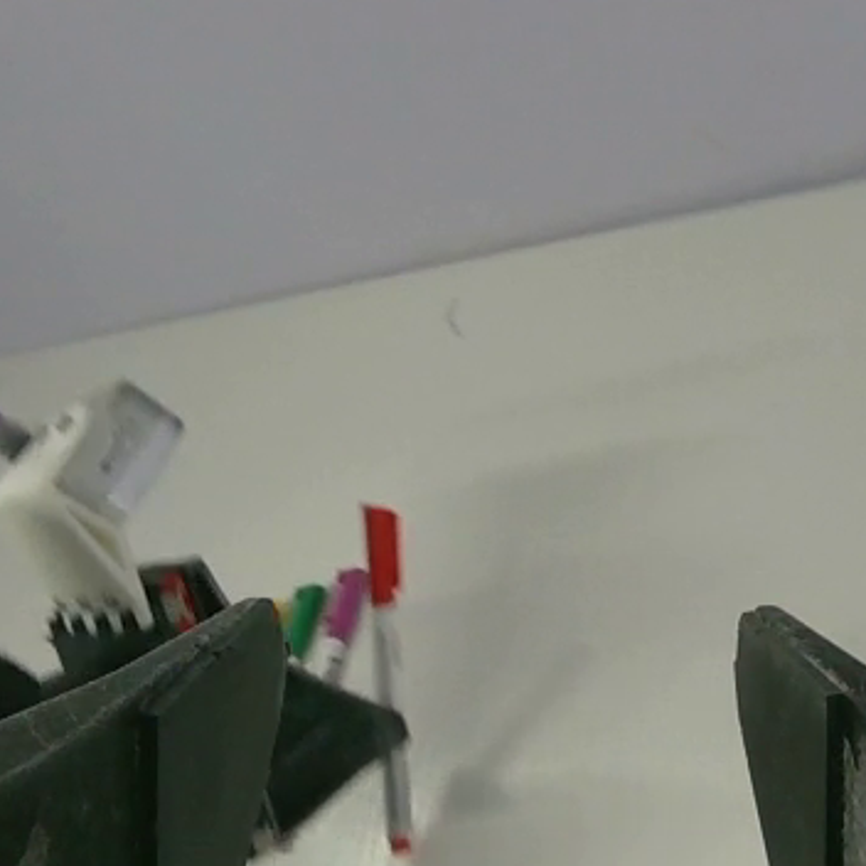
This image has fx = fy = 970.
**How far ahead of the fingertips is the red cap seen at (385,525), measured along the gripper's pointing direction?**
16.0 cm.

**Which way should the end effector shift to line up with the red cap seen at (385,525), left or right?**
Left.

